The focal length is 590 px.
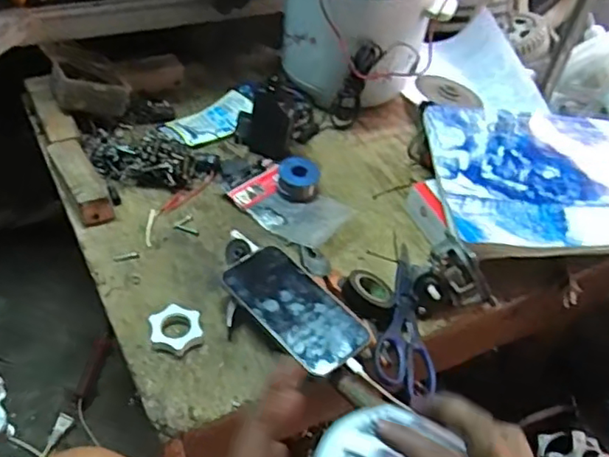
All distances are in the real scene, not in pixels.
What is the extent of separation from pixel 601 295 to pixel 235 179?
1.708ft

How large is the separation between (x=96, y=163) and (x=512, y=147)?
1.729 ft

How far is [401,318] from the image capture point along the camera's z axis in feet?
2.078

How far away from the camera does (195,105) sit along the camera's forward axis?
0.892 metres

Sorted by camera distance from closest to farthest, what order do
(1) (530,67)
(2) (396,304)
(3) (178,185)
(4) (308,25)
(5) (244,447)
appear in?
1. (5) (244,447)
2. (2) (396,304)
3. (3) (178,185)
4. (4) (308,25)
5. (1) (530,67)

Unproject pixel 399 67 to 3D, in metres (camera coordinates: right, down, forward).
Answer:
(0.135, -0.230, 0.885)

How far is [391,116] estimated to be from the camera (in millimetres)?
950

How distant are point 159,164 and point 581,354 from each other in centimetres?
65.6

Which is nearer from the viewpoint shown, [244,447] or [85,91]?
[244,447]

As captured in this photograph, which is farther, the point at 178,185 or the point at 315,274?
the point at 178,185

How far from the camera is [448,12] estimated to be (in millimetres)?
857

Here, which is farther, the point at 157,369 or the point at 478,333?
the point at 478,333

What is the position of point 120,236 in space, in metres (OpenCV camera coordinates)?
(-0.220, 0.010, 0.695)

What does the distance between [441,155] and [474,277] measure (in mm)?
193

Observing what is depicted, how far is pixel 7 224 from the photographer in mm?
1091

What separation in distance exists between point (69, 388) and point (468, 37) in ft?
2.946

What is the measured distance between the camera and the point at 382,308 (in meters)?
0.631

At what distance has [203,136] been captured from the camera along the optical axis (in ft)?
2.754

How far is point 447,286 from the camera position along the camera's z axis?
63.1 cm

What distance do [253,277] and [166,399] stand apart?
155 mm

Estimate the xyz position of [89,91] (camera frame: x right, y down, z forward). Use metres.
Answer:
(-0.285, -0.179, 0.787)

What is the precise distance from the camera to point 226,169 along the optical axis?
0.782 m

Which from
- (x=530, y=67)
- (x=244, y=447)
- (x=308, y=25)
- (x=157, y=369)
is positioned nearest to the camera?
(x=244, y=447)
